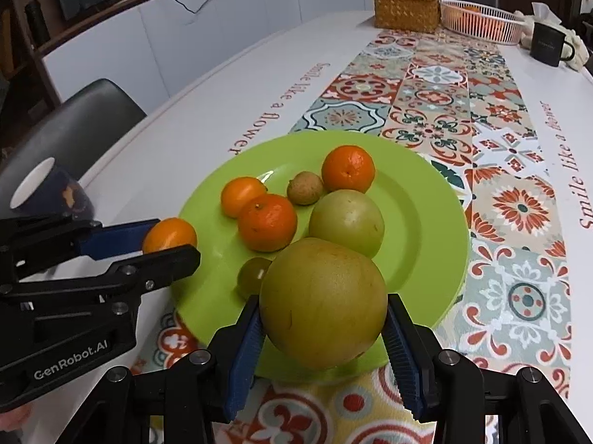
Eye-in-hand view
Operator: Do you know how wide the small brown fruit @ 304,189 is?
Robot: 2.7 centimeters
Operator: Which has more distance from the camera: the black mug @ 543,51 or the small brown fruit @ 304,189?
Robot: The black mug
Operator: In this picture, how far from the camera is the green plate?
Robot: 18.3 centimeters
